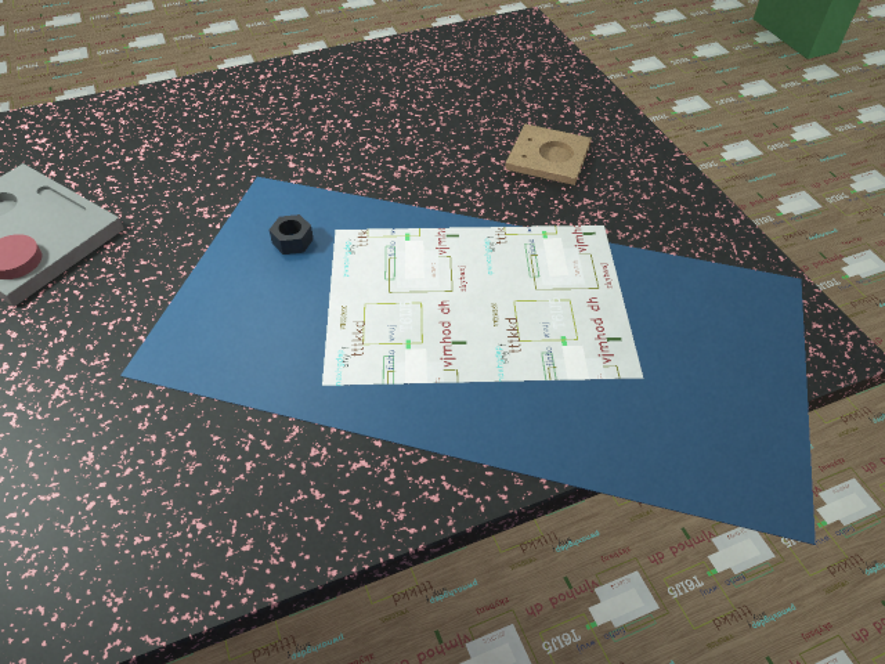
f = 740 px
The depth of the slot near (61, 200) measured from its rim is 0.2 inches.
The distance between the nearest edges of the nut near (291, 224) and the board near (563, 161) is 9.8 inches.
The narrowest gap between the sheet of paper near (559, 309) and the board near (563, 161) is 2.8 inches.
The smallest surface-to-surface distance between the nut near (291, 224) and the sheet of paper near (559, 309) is 0.9 inches.
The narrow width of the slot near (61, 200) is 0.6 inches.
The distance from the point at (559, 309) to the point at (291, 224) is 11.8 inches.
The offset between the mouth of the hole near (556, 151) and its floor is 0.3 inches.
